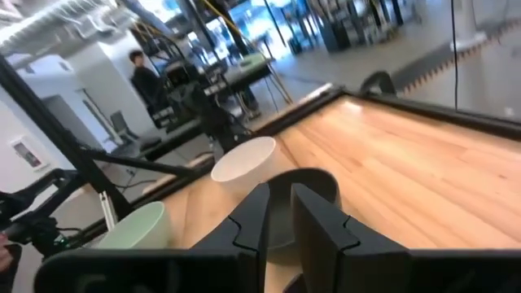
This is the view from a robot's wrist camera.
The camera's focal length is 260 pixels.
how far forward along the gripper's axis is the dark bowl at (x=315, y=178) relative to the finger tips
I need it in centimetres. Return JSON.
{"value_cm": 25.4}

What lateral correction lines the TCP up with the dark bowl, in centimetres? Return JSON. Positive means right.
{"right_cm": 7.3}

